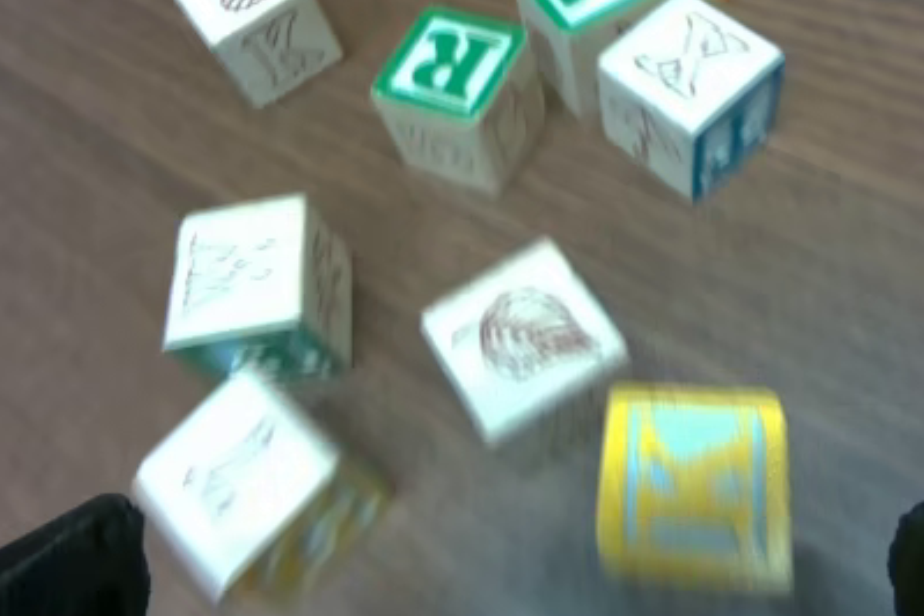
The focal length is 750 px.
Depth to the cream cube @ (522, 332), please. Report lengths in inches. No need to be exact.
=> 5 in
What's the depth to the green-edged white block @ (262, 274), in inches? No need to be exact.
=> 6 in
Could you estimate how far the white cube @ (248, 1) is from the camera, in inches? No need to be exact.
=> 8 in
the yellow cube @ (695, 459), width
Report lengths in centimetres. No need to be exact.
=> 3 cm
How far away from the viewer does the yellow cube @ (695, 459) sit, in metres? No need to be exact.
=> 0.12 m
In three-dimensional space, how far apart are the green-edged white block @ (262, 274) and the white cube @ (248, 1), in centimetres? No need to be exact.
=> 8 cm
